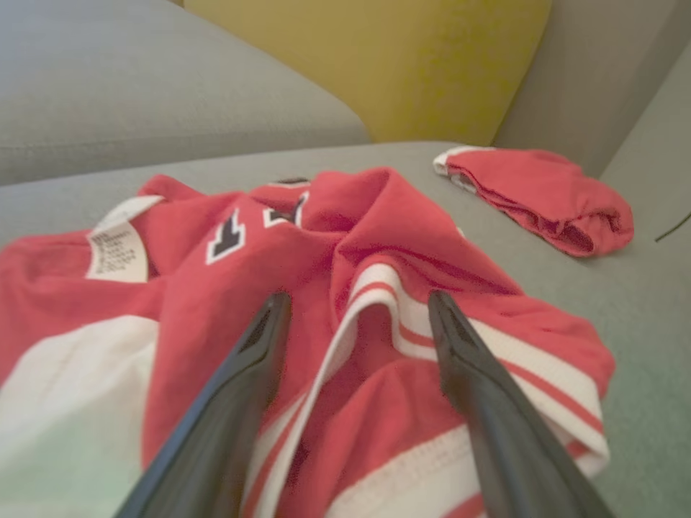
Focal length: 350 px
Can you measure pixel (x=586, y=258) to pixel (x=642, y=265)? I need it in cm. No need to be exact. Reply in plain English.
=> Measured in 3D, the distance from pixel (x=586, y=258) to pixel (x=642, y=265) is 8 centimeters.
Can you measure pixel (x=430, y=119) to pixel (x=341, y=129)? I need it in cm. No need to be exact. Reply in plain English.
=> Measured in 3D, the distance from pixel (x=430, y=119) to pixel (x=341, y=129) is 17 centimeters.
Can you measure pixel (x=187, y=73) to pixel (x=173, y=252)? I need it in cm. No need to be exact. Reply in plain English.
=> Measured in 3D, the distance from pixel (x=187, y=73) to pixel (x=173, y=252) is 46 centimeters.
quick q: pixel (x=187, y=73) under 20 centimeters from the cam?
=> no
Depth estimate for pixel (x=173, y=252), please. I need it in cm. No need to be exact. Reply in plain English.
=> Relative to the camera, pixel (x=173, y=252) sits at a depth of 15 centimeters.
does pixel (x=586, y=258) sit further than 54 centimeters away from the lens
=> no
